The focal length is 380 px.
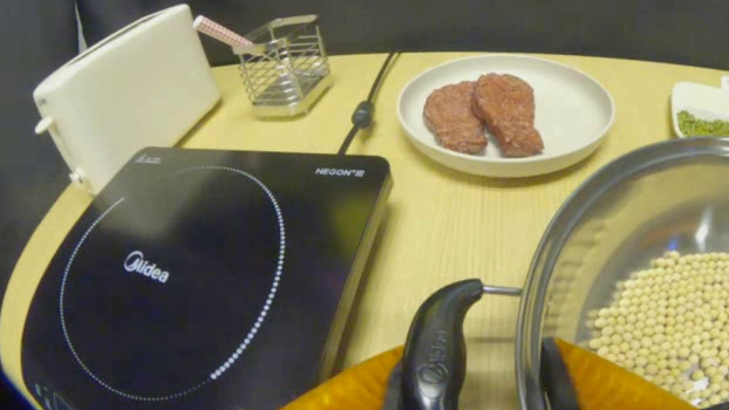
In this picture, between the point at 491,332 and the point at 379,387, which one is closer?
the point at 379,387

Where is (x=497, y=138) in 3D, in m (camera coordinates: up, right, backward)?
(0.067, 0.117, -0.313)

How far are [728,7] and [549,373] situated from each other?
615 mm

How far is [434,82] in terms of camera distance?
397mm

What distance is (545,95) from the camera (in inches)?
14.04

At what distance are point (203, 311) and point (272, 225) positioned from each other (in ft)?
0.243

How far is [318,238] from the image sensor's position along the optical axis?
0.704 feet

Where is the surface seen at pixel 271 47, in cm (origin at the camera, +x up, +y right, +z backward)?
(19.7, -12.1, -39.6)

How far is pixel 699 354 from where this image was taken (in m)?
0.126

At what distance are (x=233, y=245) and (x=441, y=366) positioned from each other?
15.6cm

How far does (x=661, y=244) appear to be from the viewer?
176 millimetres

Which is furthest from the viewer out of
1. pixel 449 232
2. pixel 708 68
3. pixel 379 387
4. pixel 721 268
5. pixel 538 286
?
pixel 708 68

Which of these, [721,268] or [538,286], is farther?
[721,268]

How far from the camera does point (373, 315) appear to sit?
0.230 metres

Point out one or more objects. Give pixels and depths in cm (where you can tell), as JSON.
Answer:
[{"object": "cord", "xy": [365, 108]}, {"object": "black induction cooktop", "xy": [196, 282], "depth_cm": 20.7}, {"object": "white plate", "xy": [576, 108], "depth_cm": 32.7}, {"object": "white toaster", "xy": [125, 90]}, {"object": "wire basket", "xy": [281, 62]}]

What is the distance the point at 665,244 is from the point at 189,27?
22.18 inches

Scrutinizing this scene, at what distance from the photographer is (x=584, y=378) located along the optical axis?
0.094m

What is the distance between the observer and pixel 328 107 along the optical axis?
44.3cm
